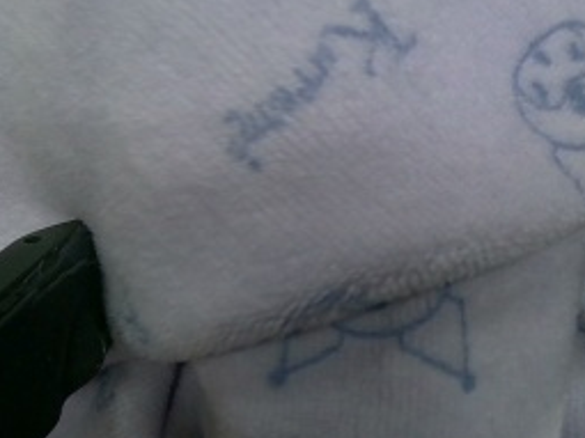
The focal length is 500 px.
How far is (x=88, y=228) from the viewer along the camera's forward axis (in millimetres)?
83

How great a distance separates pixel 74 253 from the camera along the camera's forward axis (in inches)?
3.05

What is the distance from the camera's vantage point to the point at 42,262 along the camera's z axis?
7.1cm

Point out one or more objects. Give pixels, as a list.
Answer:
- white printed cloth (363, 161)

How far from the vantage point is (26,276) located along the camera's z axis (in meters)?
0.067

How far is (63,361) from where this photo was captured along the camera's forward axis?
73mm

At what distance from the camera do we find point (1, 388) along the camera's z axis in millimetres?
60

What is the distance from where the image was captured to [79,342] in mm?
77

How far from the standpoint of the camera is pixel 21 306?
64 millimetres

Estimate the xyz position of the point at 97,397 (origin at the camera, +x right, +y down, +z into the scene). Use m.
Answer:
(-0.034, 0.031, 0.086)

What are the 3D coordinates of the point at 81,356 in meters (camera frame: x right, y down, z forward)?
(-0.033, 0.022, 0.078)
